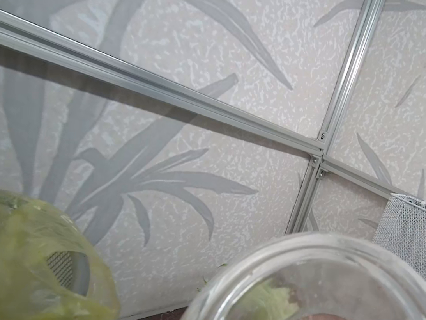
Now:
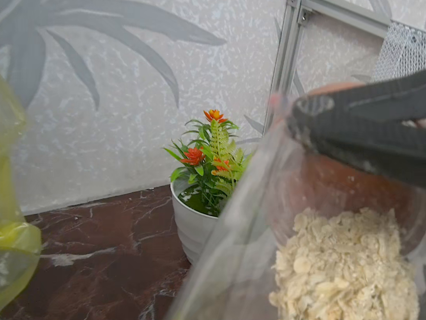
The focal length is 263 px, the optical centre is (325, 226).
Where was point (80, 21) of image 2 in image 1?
[153, 187]
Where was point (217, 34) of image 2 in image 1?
[252, 186]
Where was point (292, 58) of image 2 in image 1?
[309, 200]
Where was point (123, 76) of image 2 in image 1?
[173, 220]
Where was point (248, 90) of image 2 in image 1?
[270, 223]
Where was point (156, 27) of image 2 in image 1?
[207, 186]
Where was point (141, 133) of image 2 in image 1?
[174, 262]
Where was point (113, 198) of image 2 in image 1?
out of view
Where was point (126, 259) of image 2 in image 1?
out of view
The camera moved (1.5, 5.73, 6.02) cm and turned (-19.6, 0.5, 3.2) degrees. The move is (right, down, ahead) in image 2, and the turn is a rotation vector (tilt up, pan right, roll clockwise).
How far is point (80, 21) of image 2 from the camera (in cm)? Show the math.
Same point in image 1: (153, 187)
Lens distortion: small, but non-square pixels can throw off triangulation
Depth ≈ 34.1 cm
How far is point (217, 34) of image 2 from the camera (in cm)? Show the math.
Same point in image 1: (252, 186)
Lens distortion: small, but non-square pixels can throw off triangulation
Depth ≈ 48.2 cm
